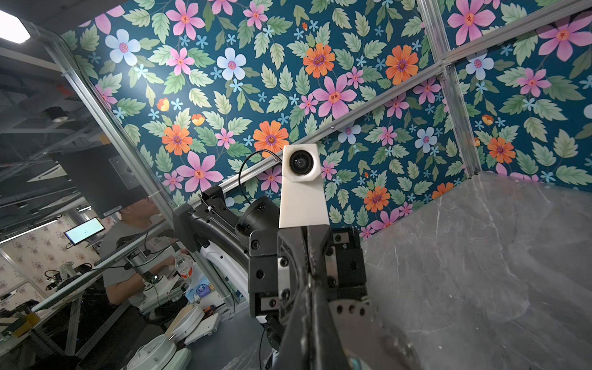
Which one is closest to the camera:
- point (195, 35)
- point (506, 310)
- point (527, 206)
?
point (506, 310)

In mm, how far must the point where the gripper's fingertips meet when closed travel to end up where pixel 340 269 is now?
99

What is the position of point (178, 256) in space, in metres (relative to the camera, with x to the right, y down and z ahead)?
(-0.573, 0.317, 0.903)

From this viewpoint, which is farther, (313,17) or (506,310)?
(313,17)

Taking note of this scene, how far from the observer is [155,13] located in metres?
0.587

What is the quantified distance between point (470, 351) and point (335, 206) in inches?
19.54

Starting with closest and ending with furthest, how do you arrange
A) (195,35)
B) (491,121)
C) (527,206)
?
(527,206)
(195,35)
(491,121)

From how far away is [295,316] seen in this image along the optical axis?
0.074 meters

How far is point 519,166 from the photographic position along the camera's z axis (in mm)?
643

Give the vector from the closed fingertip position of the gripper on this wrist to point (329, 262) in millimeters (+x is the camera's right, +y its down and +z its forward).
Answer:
(17, 14, 77)

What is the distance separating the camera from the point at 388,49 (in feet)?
2.294

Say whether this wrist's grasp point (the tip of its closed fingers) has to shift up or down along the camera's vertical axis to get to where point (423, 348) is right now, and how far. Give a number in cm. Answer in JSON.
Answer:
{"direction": "down", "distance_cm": 24.7}

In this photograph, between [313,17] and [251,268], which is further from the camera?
[313,17]

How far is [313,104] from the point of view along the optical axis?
2.292 ft

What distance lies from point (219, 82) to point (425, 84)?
694mm

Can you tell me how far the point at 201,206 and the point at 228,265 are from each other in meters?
0.131

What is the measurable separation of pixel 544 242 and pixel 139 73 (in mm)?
1095

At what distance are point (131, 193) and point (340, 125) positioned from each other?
76.9cm

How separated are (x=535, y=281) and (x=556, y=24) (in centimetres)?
49.9

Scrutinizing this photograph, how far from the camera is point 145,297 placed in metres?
1.098

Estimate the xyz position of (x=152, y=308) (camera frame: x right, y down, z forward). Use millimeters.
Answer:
(-827, 636, 1087)

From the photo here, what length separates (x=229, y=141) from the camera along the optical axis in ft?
2.239

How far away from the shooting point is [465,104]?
2.386ft

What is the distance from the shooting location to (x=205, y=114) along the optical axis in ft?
2.153

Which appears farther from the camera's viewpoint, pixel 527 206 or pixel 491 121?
pixel 491 121

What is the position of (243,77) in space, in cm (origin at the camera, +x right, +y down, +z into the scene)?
(-21.1, -30.0, 65.4)

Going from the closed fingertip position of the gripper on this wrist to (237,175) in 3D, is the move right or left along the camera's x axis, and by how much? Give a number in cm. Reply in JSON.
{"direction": "left", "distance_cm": 24.1}
